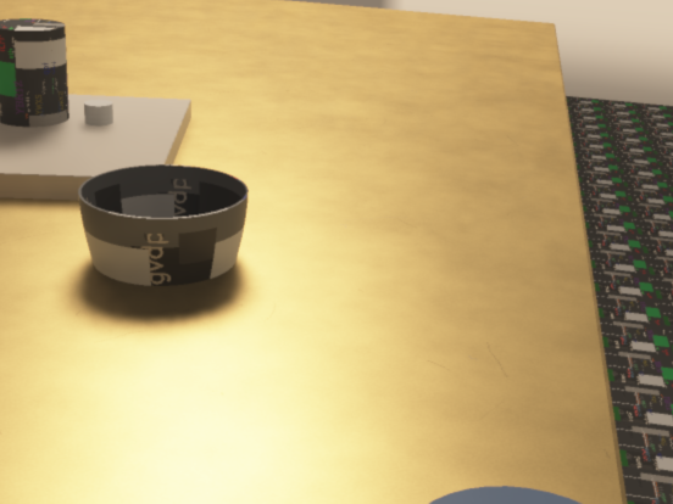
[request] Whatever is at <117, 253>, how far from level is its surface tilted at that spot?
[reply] ~80°
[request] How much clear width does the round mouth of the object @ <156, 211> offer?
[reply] ~2.8 in
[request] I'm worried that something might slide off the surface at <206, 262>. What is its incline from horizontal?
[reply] ~79°
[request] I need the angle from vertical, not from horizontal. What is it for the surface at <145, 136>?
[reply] ~90°
